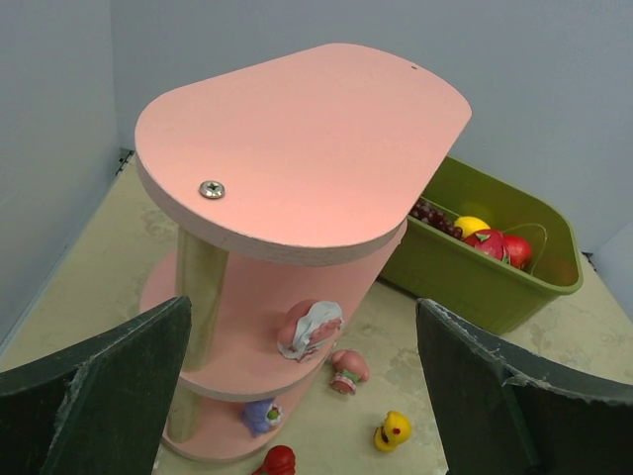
With the gripper as reference, the red toy near (280, 457) sits to the left.
In camera coordinates, the red toy near (280, 457) has a depth of 41 centimetres.
